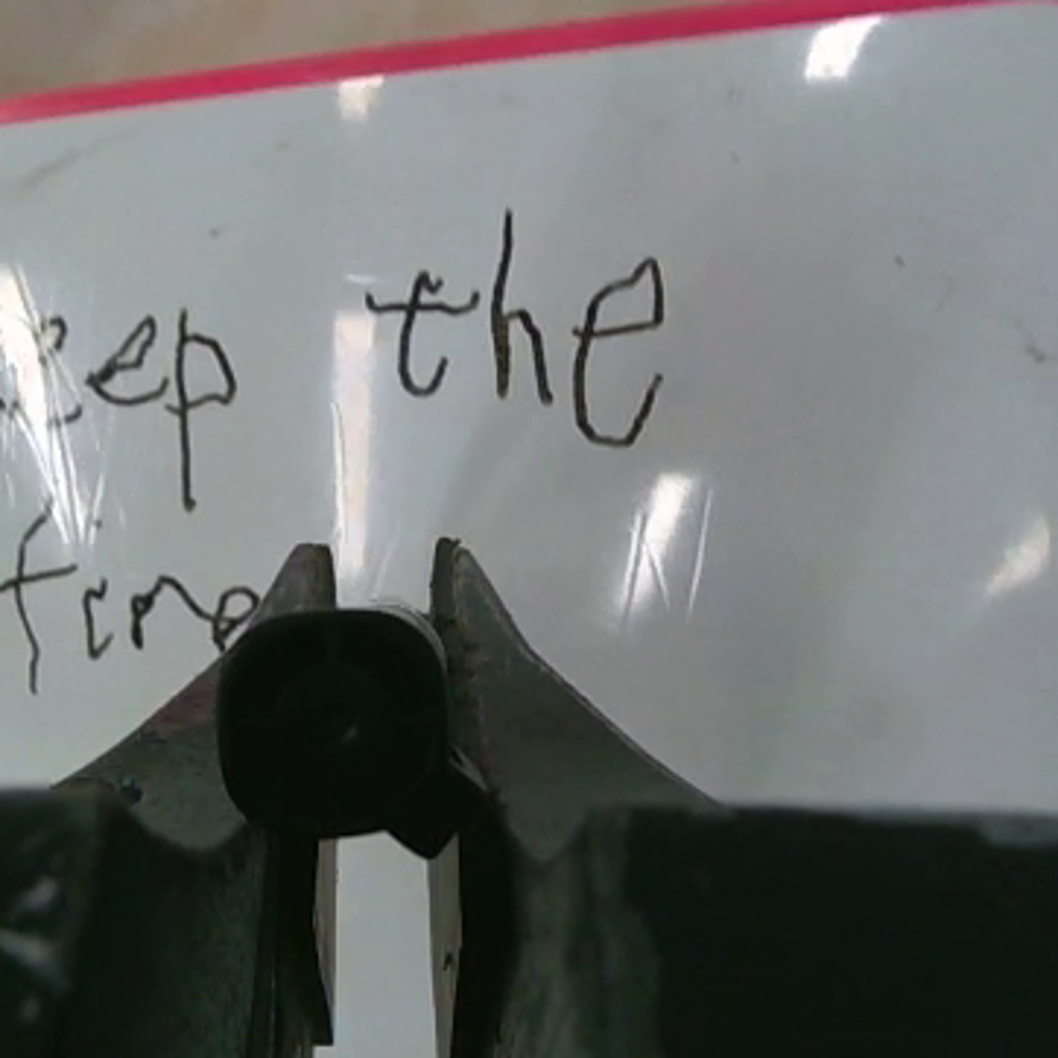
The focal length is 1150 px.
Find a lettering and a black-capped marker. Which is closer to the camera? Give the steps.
Lettering: at (185, 398), depth ≈ 26.5 cm
Black-capped marker: at (337, 726), depth ≈ 7.8 cm
Compare the depths: 7.8 < 26.5
Answer: black-capped marker
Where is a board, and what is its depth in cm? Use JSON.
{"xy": [892, 375], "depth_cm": 21.4}
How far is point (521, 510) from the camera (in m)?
0.243
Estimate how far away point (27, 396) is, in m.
0.278
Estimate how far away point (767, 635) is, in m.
0.228
